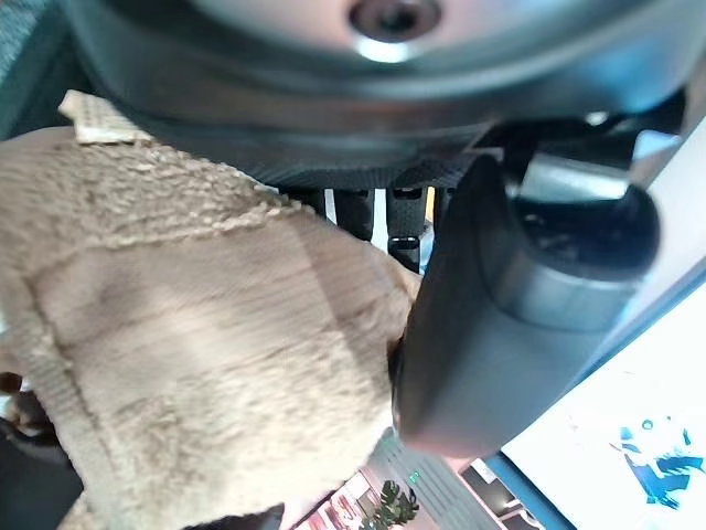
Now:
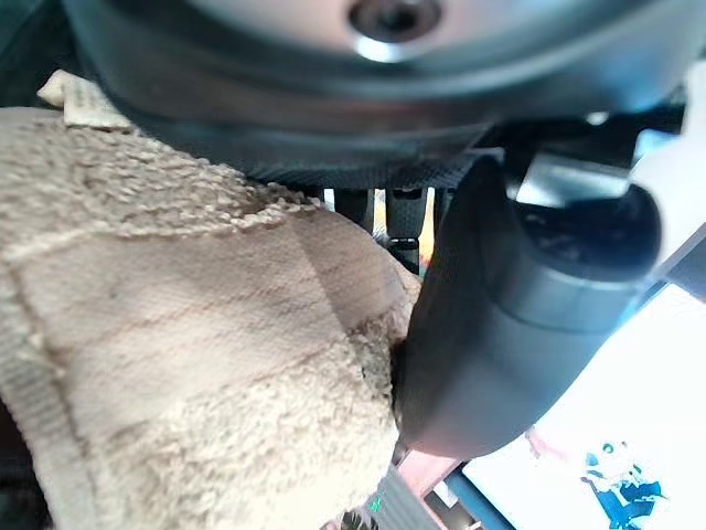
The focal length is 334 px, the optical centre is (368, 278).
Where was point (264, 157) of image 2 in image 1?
on the gripper
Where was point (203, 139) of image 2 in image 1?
on the gripper
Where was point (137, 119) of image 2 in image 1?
on the gripper
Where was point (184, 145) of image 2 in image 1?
on the gripper
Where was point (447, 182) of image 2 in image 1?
on the gripper
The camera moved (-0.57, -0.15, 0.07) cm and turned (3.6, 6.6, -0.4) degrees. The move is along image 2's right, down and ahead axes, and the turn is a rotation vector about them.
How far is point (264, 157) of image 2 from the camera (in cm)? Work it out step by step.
Same point in image 1: it moves with the camera, so can't triangulate
Depth by eye: about 6.6 cm
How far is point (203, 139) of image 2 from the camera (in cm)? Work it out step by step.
Same point in image 1: it moves with the camera, so can't triangulate
Depth by eye: about 6.3 cm
